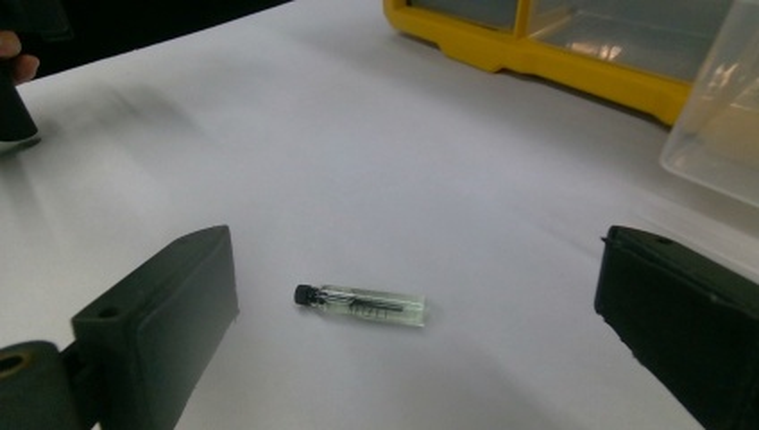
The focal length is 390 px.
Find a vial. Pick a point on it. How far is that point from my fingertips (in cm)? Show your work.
Where the fingertips would meet: at (409, 237), depth ≈ 11.2 cm
Vial: at (380, 307), depth ≈ 14.9 cm
Forward = object depth − fingertip depth = 14.9 − 11.2 = 3.7 cm
Right of the fingertips ≈ -0.8 cm
Down from the fingertips ≈ 2.9 cm
Straight-line distance = √(forward² + right² + down²) = √(3.7² + (-0.8)² + 2.9²) = 4.8 cm
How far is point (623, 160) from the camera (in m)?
0.20
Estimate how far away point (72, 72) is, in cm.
37.5
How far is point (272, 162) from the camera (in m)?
0.23
